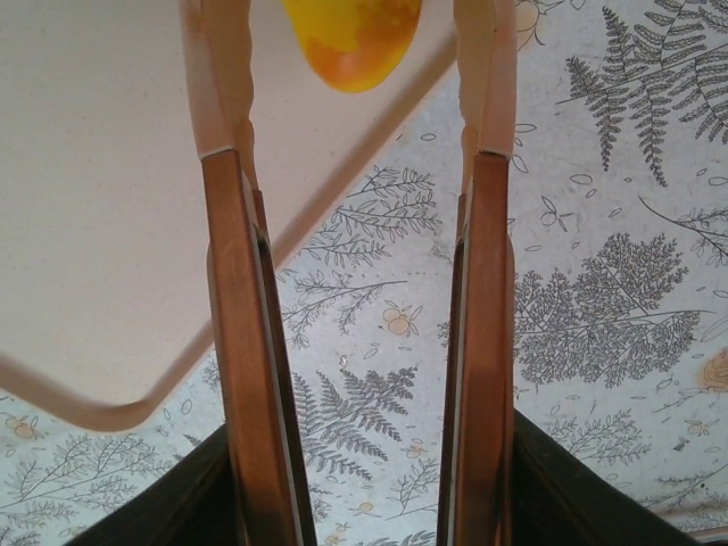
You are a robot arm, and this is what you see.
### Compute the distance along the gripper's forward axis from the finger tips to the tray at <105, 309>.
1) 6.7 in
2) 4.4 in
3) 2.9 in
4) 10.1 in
2) 4.4 in

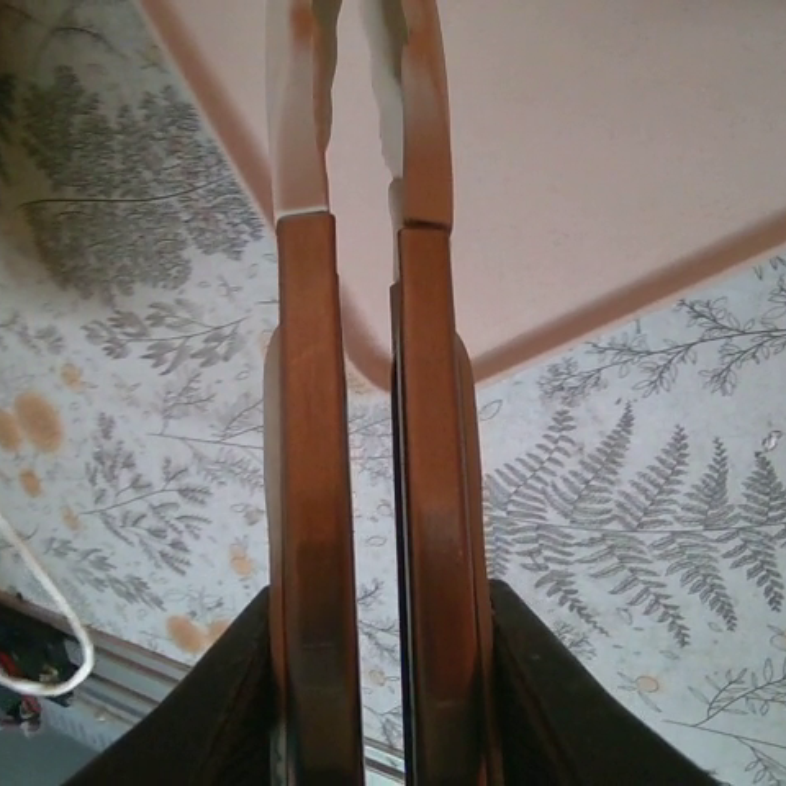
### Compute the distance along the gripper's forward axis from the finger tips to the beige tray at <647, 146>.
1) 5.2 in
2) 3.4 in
1) 5.2 in

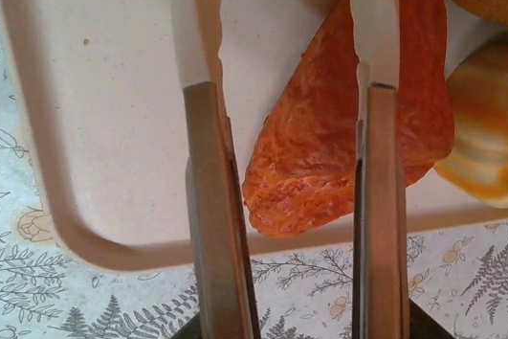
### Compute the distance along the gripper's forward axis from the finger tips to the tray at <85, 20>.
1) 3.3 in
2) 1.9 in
1) 3.3 in

